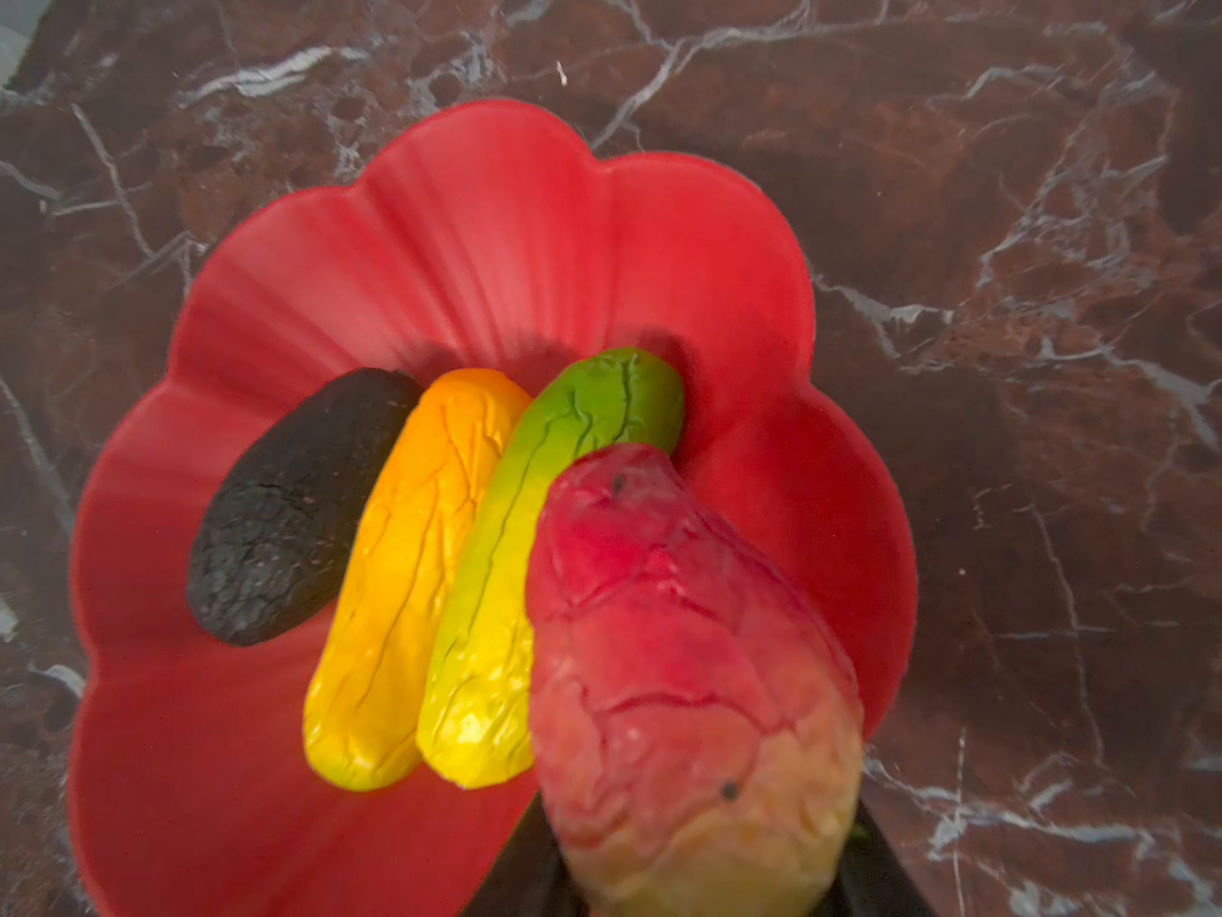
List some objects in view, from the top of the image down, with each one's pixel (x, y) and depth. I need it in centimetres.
- red plastic bowl: [489, 234]; 17.8 cm
- black avocado: [270, 549]; 15.5 cm
- orange yellow cucumber: [363, 700]; 14.6 cm
- green yellow cucumber: [472, 729]; 13.1 cm

